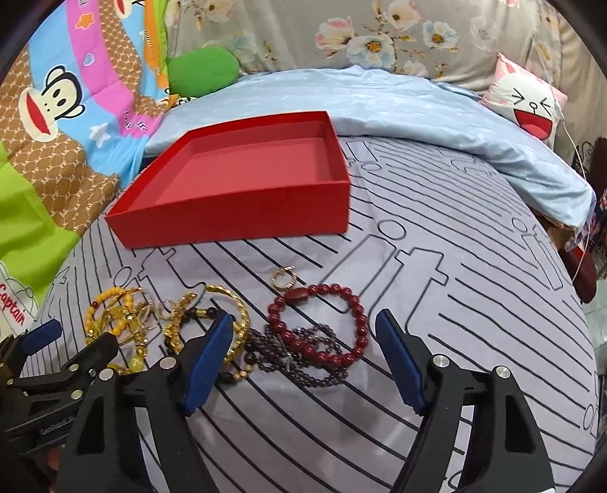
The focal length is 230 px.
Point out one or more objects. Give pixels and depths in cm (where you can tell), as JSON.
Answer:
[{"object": "pink face pillow", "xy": [527, 110]}, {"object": "green cushion", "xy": [201, 70], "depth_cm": 68.3}, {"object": "red box", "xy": [243, 212], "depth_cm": 17.8}, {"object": "small gold ring", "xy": [285, 279]}, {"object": "purple bead strand", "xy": [304, 366]}, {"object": "red bead bracelet", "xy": [353, 300]}]

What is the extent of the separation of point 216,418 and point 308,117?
15.16 inches

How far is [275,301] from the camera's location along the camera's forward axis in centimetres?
14.8

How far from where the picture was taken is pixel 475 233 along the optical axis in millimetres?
186

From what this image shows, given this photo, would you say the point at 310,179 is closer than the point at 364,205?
No

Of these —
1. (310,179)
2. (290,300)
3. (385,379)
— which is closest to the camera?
(385,379)

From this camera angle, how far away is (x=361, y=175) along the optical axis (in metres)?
0.26

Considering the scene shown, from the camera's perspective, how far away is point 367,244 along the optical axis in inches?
7.39

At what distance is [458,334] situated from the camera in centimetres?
12.7

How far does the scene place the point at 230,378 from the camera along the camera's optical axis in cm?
12.2

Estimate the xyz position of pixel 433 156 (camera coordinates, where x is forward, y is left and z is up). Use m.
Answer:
(0.296, -0.196, 0.150)

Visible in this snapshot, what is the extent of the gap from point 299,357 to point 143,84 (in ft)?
2.79

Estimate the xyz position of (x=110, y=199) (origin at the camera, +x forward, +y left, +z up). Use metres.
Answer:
(0.317, 0.359, 0.103)

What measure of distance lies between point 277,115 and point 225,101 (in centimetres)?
33.3

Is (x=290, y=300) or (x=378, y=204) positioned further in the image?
(x=378, y=204)

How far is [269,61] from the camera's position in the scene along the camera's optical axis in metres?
0.81

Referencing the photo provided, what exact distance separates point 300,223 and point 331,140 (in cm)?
14.8

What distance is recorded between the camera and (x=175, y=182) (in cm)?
29.6
